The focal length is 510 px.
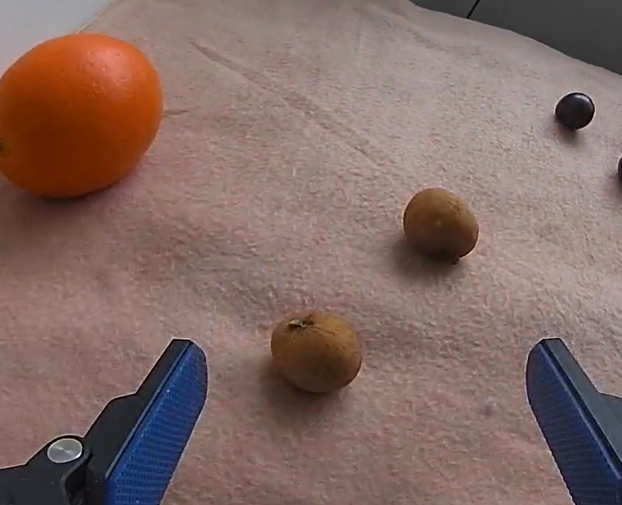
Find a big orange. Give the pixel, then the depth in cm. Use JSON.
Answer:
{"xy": [74, 114], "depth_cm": 16.0}

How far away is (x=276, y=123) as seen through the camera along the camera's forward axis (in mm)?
240

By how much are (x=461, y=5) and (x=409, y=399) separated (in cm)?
45.5

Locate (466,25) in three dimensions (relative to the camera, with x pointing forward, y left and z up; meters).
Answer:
(0.351, -0.117, 0.174)

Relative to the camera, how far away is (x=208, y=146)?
0.735ft

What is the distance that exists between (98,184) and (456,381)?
148 mm

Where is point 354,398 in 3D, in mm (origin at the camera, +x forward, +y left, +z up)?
(153, -13, -45)

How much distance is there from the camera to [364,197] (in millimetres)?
212

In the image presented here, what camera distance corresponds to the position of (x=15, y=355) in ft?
0.46

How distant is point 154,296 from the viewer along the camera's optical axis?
0.17m

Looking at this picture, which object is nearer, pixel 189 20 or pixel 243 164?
pixel 243 164

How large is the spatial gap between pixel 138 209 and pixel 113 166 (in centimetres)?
1.9

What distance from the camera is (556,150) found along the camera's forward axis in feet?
0.85

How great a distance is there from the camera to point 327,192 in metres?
0.21

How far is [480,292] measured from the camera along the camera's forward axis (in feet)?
0.61

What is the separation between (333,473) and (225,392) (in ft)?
0.13

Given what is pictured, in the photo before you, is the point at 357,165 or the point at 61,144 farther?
the point at 357,165

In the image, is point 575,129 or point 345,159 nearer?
point 345,159
